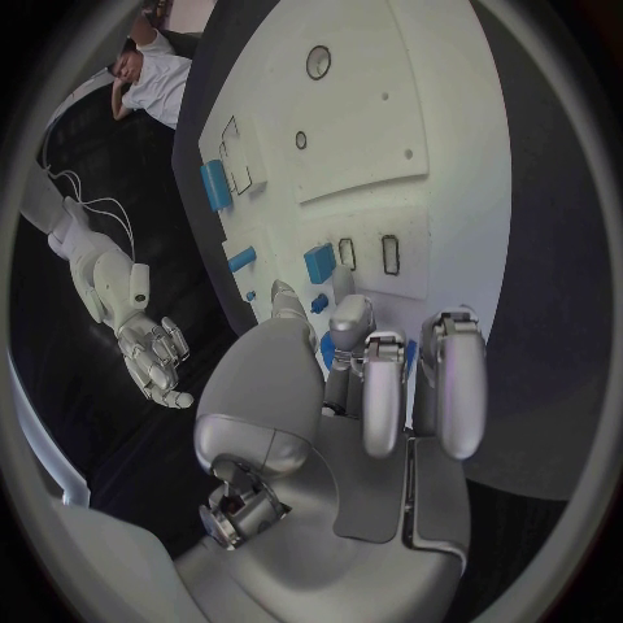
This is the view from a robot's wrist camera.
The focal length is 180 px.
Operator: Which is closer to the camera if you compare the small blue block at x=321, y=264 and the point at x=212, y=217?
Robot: The small blue block at x=321, y=264.
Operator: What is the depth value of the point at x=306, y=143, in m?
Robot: 0.113 m.
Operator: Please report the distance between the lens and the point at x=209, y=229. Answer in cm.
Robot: 36.2 cm.
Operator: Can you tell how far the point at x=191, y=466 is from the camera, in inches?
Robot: 19.8 in.
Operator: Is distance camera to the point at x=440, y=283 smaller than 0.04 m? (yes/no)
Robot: No.
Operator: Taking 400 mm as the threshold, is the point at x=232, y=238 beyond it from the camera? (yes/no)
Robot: No.
